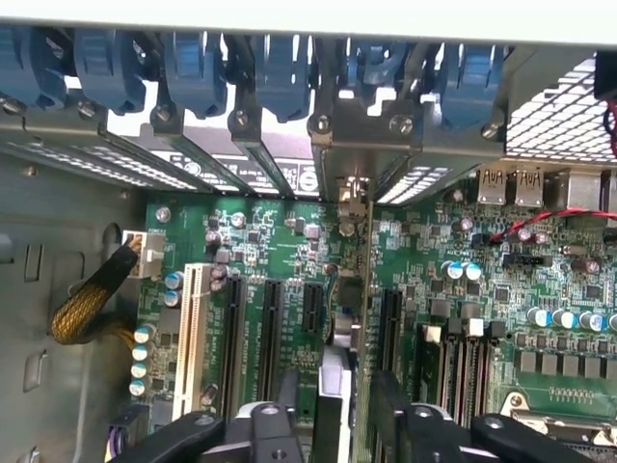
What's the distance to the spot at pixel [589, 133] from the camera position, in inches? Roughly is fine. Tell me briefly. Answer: It's about 5 inches away.
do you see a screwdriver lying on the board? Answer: No, there's no screwdriver in view.
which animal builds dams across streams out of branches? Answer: the beaver
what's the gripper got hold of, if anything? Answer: looks like an upright expansion card
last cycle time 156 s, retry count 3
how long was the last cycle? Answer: The last cycle took 156 s.
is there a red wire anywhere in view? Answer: yes, on the right side
